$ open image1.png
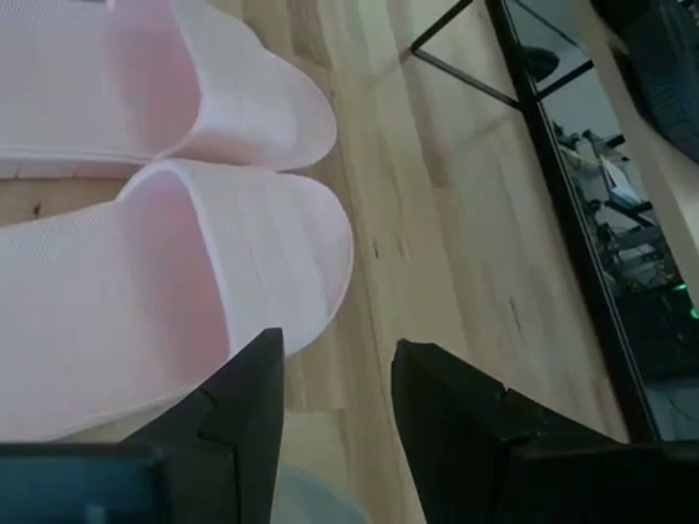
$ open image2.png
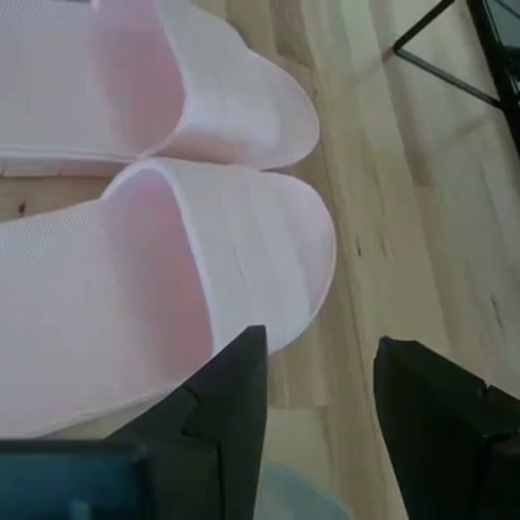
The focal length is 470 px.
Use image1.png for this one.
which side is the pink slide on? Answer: Left.
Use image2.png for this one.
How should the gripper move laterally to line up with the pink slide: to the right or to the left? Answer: Left.
